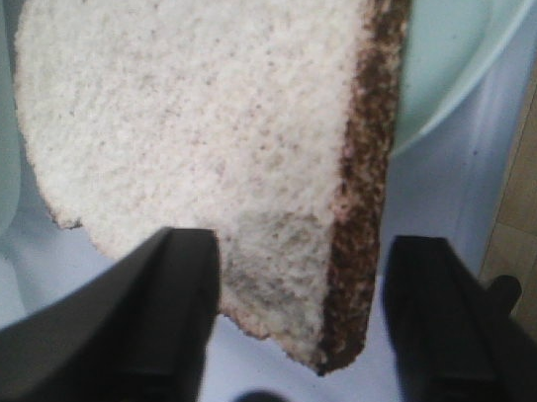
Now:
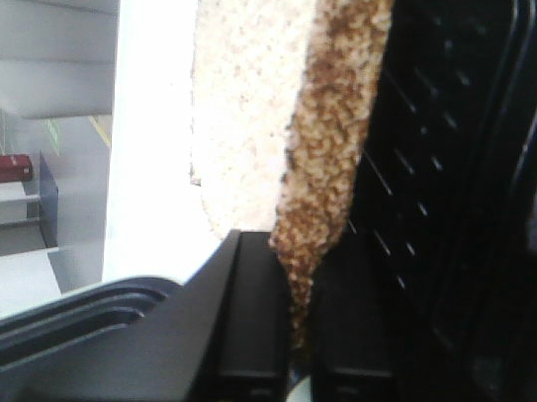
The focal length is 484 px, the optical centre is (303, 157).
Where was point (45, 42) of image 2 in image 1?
out of view
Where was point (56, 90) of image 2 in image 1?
out of view
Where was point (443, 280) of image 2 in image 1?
out of view
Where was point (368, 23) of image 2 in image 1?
moved
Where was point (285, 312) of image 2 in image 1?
on the gripper
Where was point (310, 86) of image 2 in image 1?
moved
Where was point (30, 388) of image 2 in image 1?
on the gripper
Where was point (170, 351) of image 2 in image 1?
on the gripper
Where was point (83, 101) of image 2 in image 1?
out of view
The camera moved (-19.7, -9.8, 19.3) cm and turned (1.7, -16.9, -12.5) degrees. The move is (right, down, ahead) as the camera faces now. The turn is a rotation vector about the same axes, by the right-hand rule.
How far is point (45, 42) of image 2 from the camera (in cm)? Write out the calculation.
Same point in image 1: out of view, so can't triangulate
Depth by eye: about 108.5 cm
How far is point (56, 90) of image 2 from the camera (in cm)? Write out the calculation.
Same point in image 1: out of view, so can't triangulate
Depth by eye: about 107.6 cm
